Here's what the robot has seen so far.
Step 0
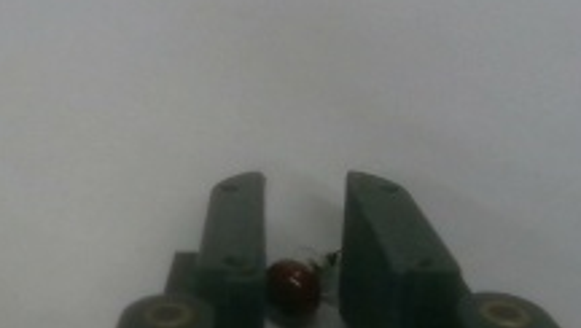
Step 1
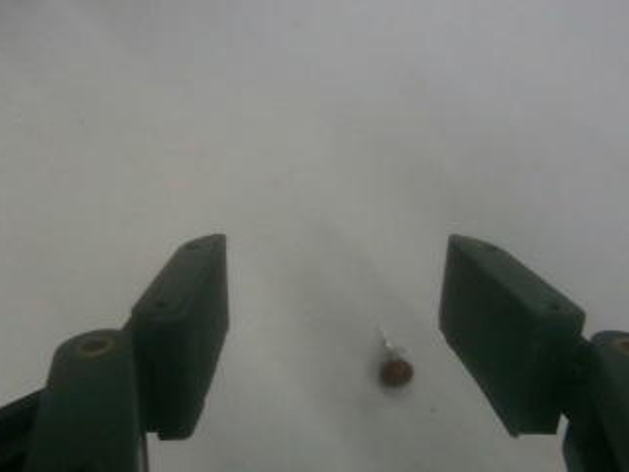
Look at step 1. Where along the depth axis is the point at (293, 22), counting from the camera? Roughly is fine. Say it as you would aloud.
Twenty centimetres
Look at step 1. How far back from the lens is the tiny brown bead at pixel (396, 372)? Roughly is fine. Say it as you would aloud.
Fourteen centimetres
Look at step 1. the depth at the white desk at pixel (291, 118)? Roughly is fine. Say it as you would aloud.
Eighteen centimetres
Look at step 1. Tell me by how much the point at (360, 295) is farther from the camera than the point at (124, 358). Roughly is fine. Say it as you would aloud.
Nine centimetres
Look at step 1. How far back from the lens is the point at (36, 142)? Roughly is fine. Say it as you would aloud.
Eighteen centimetres
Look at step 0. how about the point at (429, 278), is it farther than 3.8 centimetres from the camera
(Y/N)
Y
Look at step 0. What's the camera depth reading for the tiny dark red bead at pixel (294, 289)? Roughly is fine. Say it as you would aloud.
Ten centimetres
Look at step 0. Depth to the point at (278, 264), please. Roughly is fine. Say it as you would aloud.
Nine centimetres
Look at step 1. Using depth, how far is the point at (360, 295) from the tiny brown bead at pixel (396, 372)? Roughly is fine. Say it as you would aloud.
Three centimetres
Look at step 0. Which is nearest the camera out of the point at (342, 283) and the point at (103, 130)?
The point at (342, 283)
